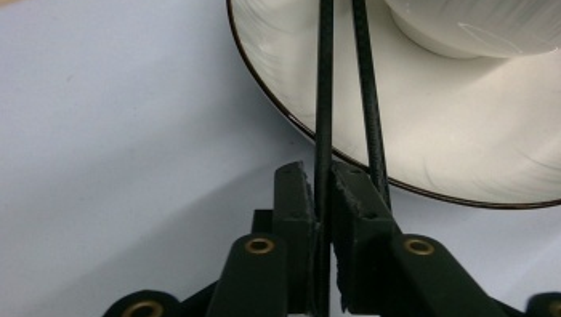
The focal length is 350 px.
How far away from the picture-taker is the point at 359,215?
7.3 centimetres

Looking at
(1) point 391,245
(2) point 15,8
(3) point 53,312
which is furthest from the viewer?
(2) point 15,8

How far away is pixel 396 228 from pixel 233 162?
0.266ft

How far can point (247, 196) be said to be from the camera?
0.135 m

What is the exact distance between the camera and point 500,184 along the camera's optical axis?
0.128m

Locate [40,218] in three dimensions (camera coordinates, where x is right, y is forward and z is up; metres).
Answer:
(-0.086, 0.125, -0.022)

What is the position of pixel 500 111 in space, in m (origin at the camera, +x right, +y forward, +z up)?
(0.099, 0.154, 0.021)

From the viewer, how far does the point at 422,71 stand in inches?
6.33

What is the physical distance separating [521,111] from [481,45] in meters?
0.048

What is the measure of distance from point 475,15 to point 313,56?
0.216ft

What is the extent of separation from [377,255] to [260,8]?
12.3 centimetres

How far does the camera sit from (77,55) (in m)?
0.156

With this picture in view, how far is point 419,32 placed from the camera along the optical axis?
0.153m

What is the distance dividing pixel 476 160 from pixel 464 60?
54 millimetres

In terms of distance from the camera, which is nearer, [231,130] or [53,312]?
[53,312]

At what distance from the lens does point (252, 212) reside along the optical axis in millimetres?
132

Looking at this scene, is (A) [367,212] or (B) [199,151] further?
(B) [199,151]

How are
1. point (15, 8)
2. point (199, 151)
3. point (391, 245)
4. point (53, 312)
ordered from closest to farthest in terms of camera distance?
1. point (391, 245)
2. point (53, 312)
3. point (199, 151)
4. point (15, 8)

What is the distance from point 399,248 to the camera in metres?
0.067

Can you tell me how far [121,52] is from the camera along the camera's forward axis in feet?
0.521

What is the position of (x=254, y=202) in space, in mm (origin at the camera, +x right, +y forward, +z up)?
(-10, 134, -17)

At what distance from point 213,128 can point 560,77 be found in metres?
0.162

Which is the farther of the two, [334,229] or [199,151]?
[199,151]
